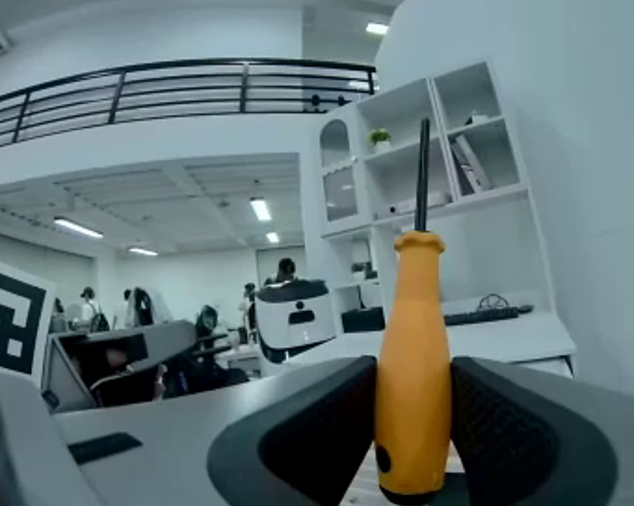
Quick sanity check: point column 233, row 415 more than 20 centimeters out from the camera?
no
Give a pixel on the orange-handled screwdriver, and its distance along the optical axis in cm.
column 409, row 371, 9.7 centimeters
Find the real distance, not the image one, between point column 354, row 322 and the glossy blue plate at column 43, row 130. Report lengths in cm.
not in this picture
